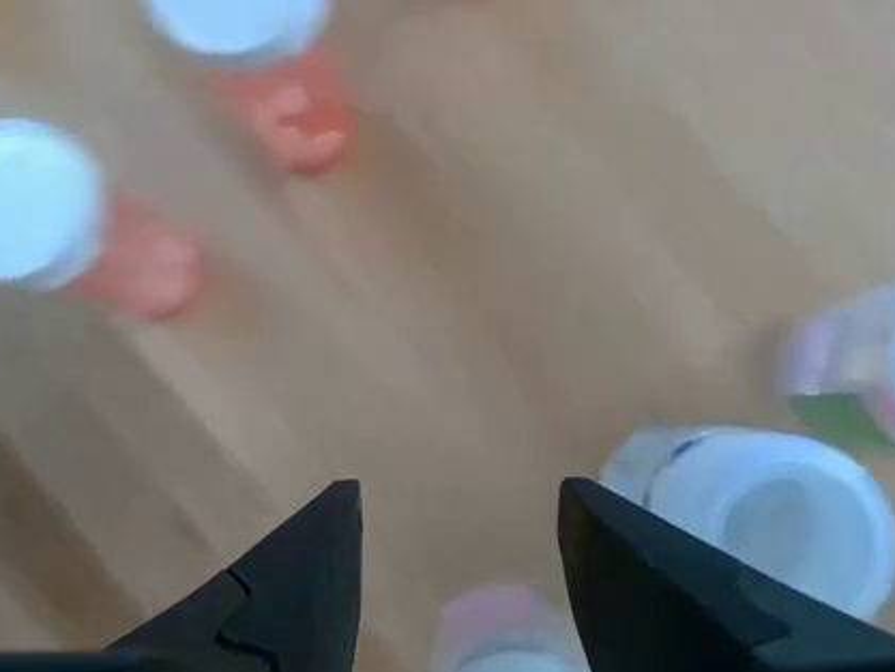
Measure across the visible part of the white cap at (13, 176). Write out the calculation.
Real span: about 2.6 cm
Edge pixels: (4, 281), (19, 119)
Span in the image = sqrt((19 - 4)^2 + (281 - 119)^2) = 163 px
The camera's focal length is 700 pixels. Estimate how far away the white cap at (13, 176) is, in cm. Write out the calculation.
Depth = focal length * real span / span in the image = 700 * 2.6 / 163 = 11.2 cm
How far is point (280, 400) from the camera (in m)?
0.166
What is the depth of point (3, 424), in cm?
32.0
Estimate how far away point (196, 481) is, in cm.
31.4
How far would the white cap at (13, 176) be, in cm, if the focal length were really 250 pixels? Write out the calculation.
Depth = focal length * real span / span in the image = 250 * 2.6 / 163 = 4.0 cm
